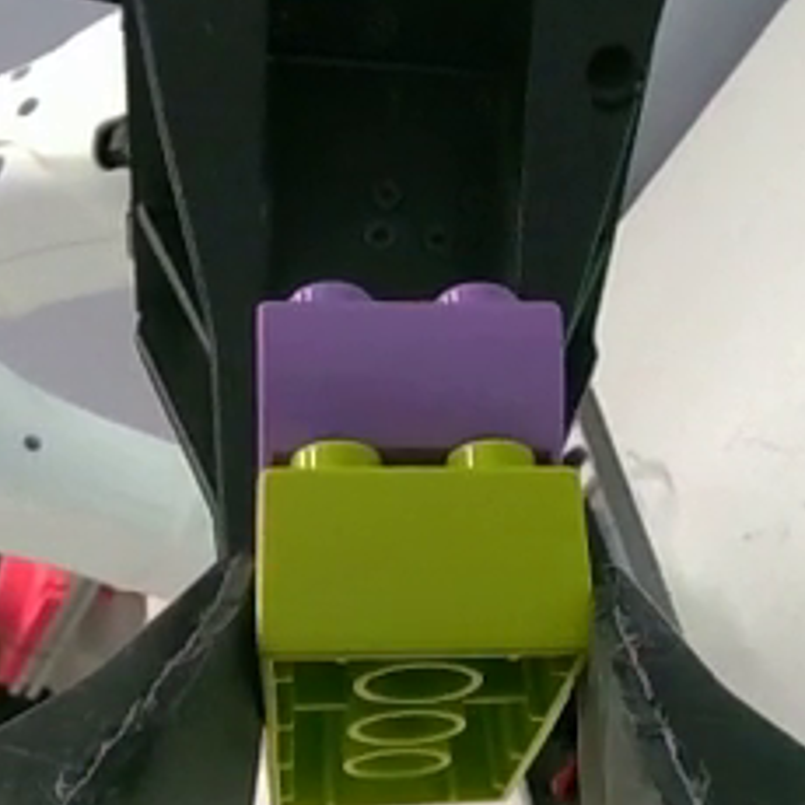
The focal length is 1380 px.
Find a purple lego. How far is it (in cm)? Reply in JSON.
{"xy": [414, 379], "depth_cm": 14.1}
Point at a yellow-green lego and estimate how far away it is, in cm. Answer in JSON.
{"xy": [428, 589], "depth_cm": 12.8}
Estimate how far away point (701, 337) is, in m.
0.71
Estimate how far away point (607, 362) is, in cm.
77.9
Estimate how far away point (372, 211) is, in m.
0.23
